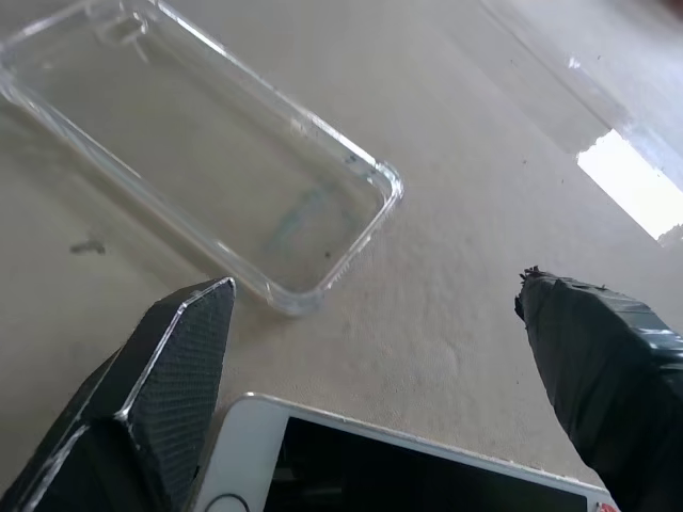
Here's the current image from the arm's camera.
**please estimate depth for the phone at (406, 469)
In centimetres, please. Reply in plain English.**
In this image, the depth of the phone at (406, 469) is roughly 11.0 cm.

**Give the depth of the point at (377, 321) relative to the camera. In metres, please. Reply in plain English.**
The distance from the camera to the point at (377, 321) is 0.129 m.

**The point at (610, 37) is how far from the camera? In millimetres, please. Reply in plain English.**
Relative to the camera, the point at (610, 37) sits at a depth of 236 mm.

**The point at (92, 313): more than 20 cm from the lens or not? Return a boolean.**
False

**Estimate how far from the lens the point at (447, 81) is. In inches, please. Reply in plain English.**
The camera is separated from the point at (447, 81) by 7.3 in.

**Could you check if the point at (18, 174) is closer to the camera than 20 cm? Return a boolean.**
True

